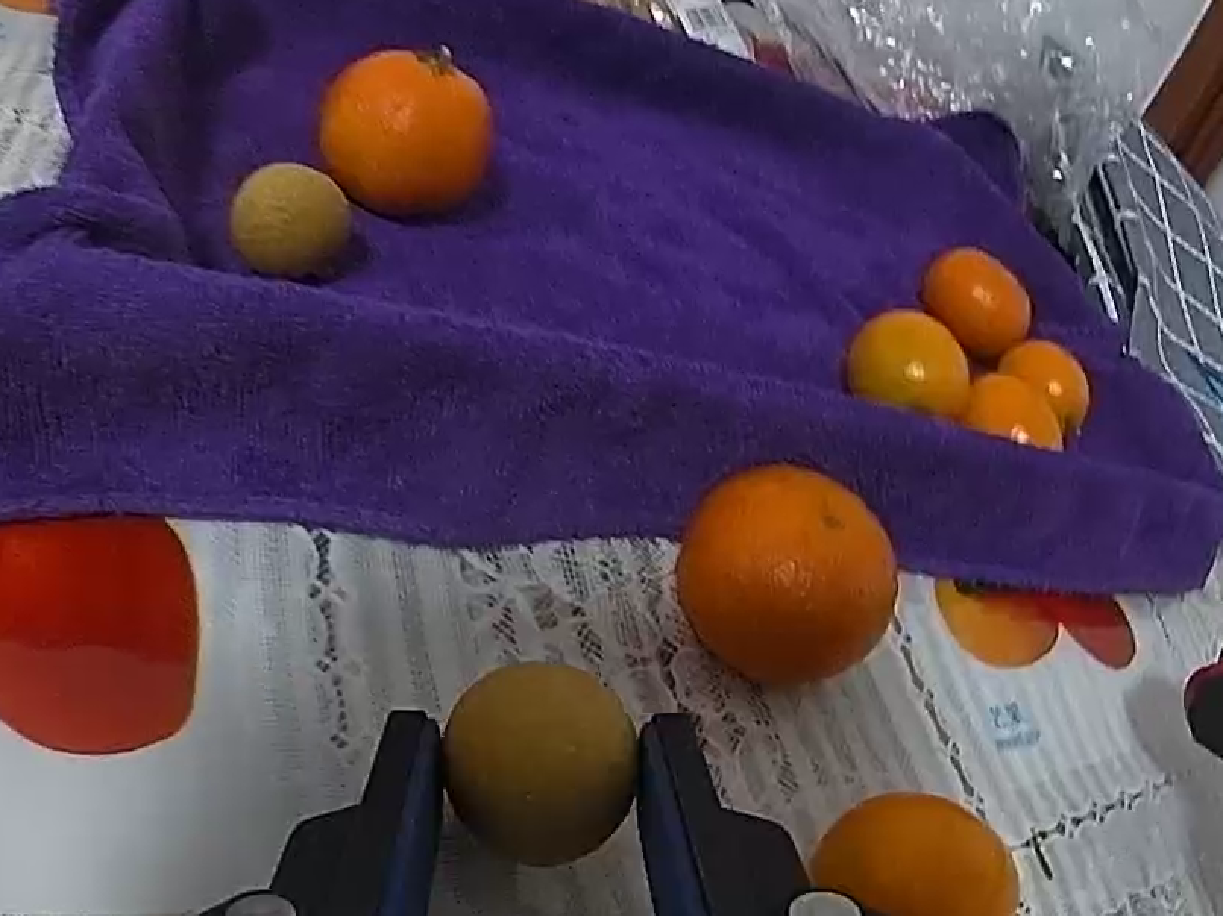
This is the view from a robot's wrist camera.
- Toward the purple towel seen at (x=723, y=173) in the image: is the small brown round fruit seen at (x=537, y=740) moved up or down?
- up
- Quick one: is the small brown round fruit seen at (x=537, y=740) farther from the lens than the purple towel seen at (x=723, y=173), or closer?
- closer
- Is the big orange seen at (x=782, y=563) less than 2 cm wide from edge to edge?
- nope
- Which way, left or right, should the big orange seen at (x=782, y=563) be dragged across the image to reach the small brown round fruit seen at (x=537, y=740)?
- left
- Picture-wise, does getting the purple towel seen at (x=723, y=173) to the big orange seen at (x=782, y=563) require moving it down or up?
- down
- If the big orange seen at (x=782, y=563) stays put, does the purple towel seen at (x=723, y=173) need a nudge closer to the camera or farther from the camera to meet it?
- closer
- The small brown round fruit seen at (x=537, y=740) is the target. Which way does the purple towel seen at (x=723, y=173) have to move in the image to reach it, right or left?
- left
